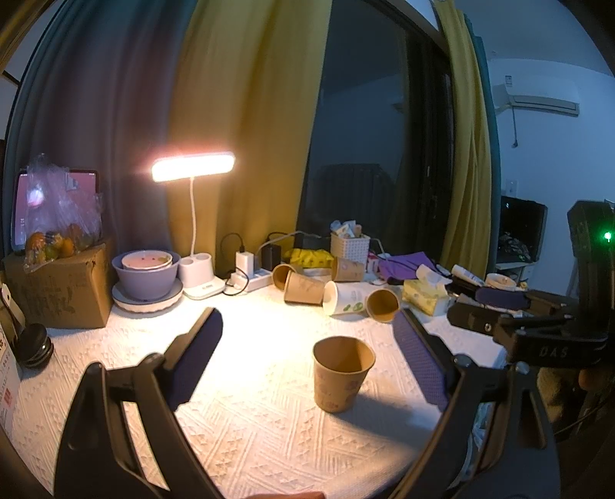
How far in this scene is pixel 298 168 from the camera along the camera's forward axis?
61.8 centimetres

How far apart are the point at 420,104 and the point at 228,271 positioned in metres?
1.396

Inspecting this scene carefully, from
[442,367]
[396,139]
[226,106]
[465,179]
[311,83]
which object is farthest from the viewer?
[396,139]

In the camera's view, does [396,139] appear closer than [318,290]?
No

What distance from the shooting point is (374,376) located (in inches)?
12.12

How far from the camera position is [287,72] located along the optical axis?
491mm

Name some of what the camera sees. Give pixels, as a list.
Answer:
- brown paper cup (341, 371)

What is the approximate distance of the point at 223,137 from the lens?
48.0cm

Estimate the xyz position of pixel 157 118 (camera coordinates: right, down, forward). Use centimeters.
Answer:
(-32.0, -28.4, 37.6)

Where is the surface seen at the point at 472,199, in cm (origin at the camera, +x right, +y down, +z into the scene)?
(90.1, -26.7, 101.7)

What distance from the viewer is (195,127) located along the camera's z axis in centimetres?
43.0

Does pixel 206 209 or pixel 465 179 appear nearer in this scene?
pixel 206 209

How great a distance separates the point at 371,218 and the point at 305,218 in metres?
0.495

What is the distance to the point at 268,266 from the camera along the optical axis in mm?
636

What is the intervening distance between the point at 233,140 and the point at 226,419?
0.565 meters

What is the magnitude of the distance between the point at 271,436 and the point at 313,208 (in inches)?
32.74

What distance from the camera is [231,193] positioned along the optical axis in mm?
570

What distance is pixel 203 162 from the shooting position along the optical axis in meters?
0.372
